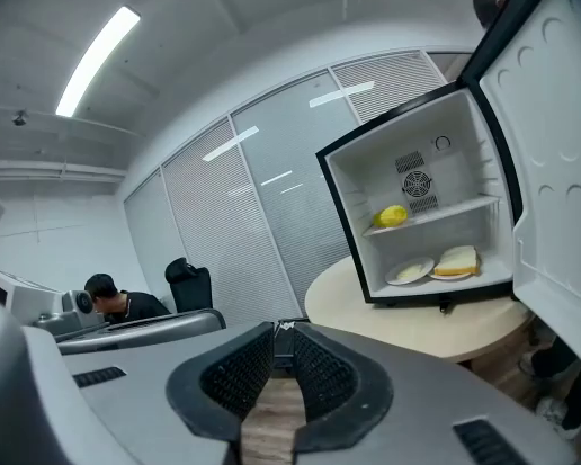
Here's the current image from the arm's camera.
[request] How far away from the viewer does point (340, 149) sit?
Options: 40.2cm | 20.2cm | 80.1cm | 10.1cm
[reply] 40.2cm
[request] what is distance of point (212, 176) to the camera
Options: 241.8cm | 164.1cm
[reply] 164.1cm
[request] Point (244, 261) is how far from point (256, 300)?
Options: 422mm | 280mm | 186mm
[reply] 422mm
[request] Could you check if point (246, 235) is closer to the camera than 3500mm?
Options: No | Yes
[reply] Yes
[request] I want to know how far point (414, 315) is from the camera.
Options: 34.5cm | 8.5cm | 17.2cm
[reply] 34.5cm
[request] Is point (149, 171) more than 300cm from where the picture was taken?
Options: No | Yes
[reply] No
